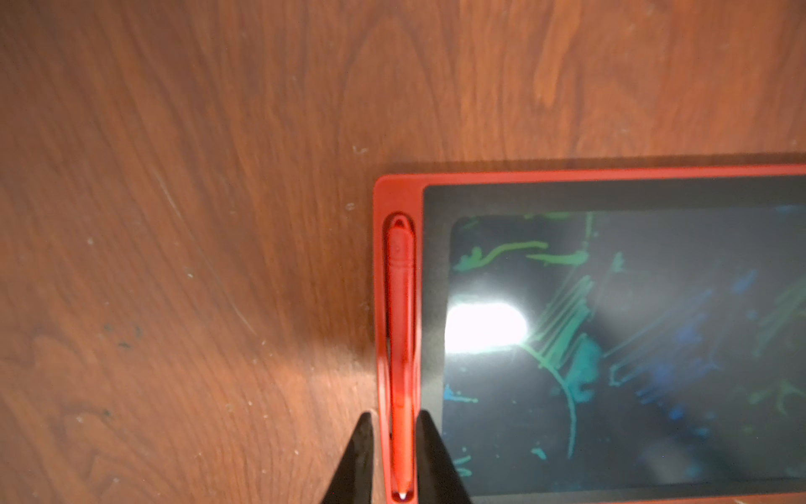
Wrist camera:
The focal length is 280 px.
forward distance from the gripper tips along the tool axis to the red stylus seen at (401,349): 0.4 inches
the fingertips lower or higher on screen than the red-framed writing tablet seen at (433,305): Lower
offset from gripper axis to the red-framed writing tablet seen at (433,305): 0.5 inches right, then 1.2 inches up
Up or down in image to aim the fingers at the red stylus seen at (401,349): Up
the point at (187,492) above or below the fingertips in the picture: Below
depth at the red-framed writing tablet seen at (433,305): 3.9 inches
